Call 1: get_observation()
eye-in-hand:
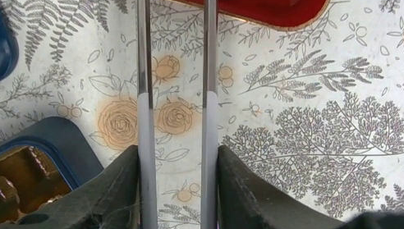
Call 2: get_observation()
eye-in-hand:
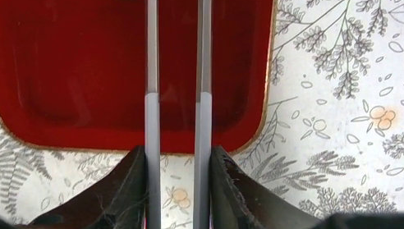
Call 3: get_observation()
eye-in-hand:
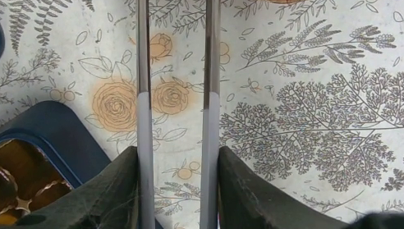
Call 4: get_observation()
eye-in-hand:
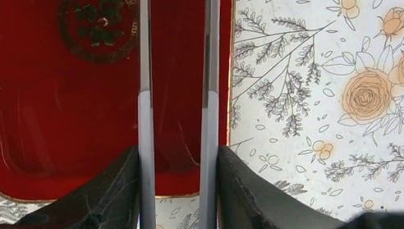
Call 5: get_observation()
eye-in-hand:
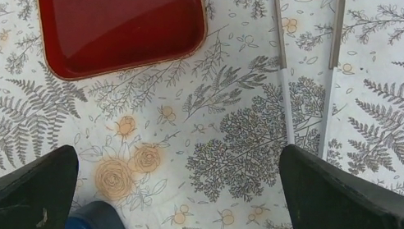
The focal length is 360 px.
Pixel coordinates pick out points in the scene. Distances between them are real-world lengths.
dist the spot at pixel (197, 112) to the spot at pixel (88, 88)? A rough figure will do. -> Approx. 12 cm.
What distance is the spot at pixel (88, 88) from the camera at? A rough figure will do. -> Approx. 36 cm.
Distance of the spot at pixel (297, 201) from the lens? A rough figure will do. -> Approx. 13 cm.
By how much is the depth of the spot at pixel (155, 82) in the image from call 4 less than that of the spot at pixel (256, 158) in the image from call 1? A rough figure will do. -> 5 cm.
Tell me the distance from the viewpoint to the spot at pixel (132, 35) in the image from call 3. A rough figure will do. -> Approx. 25 cm.
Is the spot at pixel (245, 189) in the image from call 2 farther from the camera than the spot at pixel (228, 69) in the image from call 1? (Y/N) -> N.
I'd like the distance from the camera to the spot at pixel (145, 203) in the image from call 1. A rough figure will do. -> Approx. 12 cm.
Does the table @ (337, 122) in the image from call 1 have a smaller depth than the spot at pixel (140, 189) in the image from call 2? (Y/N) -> N.
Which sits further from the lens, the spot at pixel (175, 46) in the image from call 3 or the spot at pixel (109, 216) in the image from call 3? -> The spot at pixel (175, 46) in the image from call 3.
